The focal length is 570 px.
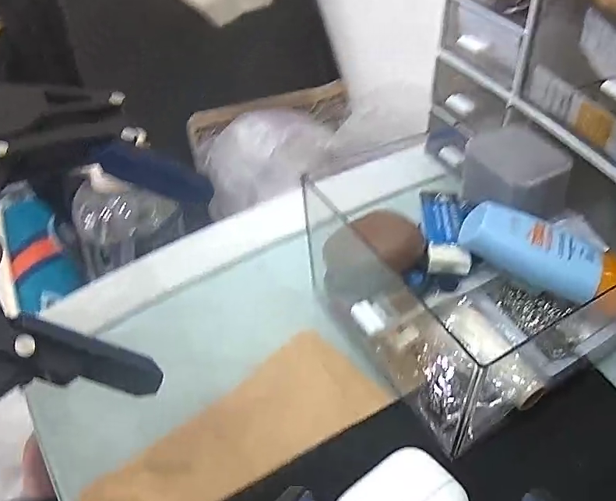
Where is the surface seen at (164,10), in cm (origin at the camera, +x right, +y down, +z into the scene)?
(-20.5, -33.2, 73.1)

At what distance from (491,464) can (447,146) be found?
24.3 cm

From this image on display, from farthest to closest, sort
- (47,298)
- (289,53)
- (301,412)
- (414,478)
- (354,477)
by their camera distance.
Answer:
(289,53), (47,298), (301,412), (354,477), (414,478)

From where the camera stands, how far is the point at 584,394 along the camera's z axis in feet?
0.945

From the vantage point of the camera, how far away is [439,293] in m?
0.309

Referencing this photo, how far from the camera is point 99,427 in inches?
11.77

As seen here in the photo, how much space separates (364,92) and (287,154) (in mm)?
234

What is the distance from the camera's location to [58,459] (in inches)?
11.23

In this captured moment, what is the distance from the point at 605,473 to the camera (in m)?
0.253

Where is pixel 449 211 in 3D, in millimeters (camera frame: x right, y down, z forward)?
(82, -24, 332)

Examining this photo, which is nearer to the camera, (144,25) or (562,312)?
(562,312)

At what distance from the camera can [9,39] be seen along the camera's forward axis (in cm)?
69.3

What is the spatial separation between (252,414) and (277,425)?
0.016m

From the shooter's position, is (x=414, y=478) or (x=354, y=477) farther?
(x=354, y=477)

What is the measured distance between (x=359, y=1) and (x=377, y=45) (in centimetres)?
6.9

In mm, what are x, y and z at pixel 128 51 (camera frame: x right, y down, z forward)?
(-244, -269, 713)

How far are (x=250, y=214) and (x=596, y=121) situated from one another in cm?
23.8

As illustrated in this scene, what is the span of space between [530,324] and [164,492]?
215 mm

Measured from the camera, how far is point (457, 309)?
30.3 cm

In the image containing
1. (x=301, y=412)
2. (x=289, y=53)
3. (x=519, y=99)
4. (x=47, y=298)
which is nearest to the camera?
(x=301, y=412)

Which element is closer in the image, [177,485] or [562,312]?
[177,485]

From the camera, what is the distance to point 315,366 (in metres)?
0.317

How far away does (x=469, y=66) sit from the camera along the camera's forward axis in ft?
1.194
